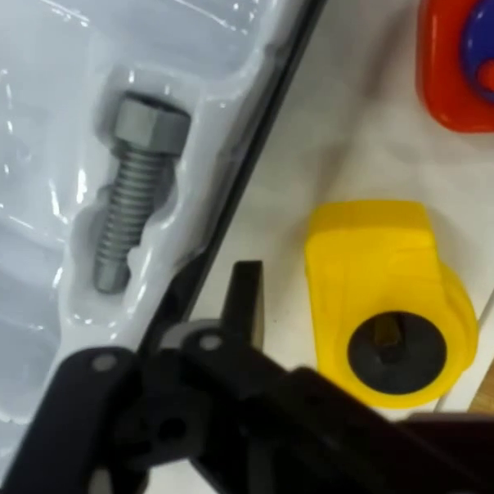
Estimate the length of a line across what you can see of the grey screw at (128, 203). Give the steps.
Real size ≈ 5.1 cm
Endpoints: (103, 292), (157, 107)
Apparent size = √((157 - 103)² + (292 - 107)²) = 193 px
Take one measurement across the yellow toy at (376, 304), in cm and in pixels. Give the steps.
Real size ≈ 4.7 cm
Endpoints: (311, 312), (466, 294)
Apparent size = √((466 - 311)² + (312 - 294)²) = 156 px
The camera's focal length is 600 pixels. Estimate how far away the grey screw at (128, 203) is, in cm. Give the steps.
Depth = focal length × real size / apparent size = 600 × 5.1 / 193 = 15.9 cm
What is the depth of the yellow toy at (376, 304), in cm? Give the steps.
Depth = focal length × real size / apparent size = 600 × 4.7 / 156 = 18.1 cm
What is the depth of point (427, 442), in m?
0.083
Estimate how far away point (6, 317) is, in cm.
19.5
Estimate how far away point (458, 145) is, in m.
0.204
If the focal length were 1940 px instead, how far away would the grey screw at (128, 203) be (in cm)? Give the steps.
Depth = focal length × real size / apparent size = 1940 × 5.1 / 193 = 51.3 cm
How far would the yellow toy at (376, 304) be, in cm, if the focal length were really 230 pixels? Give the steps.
Depth = focal length × real size / apparent size = 230 × 4.7 / 156 = 6.9 cm
